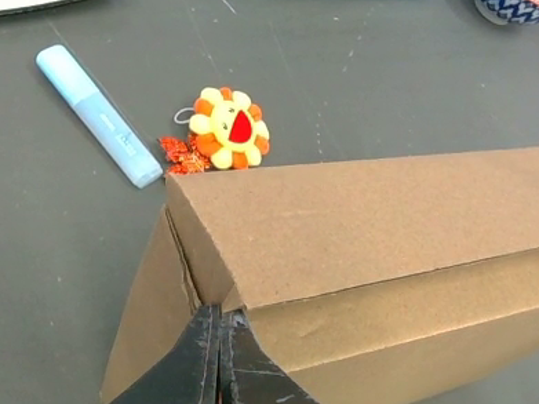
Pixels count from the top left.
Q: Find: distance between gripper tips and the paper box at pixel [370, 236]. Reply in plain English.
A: The gap between the jaw tips and the paper box at pixel [370, 236] is about 2.1 inches.
